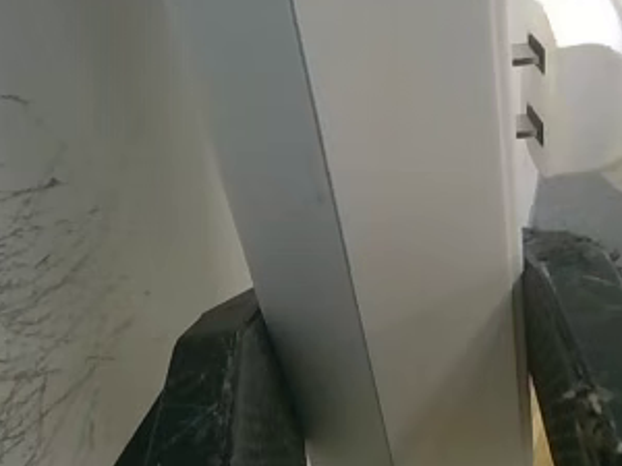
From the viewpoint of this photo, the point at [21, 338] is 10.6 cm away.
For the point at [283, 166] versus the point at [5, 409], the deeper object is the point at [5, 409].
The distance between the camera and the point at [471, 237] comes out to 7.7 cm.
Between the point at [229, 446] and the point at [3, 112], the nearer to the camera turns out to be the point at [229, 446].
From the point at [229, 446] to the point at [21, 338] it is 4.8 cm.
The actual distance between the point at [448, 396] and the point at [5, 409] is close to 5.8 cm.
